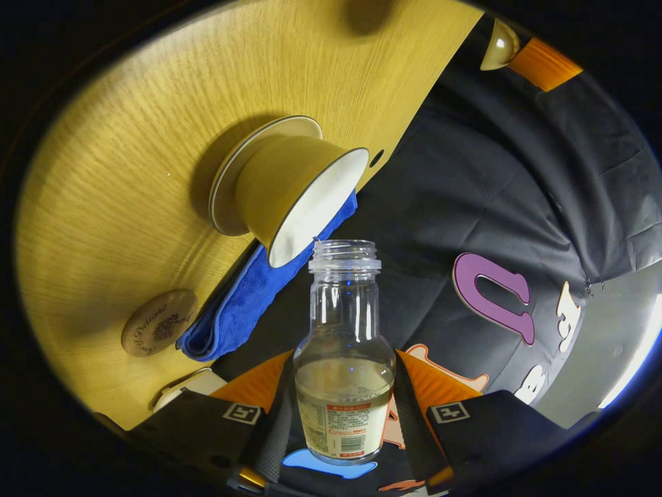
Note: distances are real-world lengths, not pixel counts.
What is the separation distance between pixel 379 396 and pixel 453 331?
491 millimetres

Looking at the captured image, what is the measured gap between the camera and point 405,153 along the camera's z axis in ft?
1.734

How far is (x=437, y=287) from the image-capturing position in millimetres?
500

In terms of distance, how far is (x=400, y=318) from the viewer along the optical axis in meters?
0.468

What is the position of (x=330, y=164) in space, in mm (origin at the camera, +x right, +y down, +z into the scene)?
(-1, -45, 97)

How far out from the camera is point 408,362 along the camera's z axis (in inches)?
3.98

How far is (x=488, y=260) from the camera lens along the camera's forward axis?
0.505 m

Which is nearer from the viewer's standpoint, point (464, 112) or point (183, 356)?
point (183, 356)

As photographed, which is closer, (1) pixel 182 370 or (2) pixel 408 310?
(1) pixel 182 370

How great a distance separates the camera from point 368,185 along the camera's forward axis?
570mm

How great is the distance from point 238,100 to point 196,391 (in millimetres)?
438

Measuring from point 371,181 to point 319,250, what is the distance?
1.692 ft

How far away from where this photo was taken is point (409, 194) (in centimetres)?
53.1

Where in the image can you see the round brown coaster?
[157,322]

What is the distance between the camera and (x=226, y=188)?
0.362 feet

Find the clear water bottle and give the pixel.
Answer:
(344, 348)

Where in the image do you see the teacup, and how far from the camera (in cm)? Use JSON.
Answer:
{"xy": [292, 193], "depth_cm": 9.6}

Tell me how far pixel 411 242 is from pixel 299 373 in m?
0.500

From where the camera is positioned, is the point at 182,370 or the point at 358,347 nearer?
the point at 358,347

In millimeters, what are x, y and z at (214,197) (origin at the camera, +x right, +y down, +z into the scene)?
(-64, -31, 105)
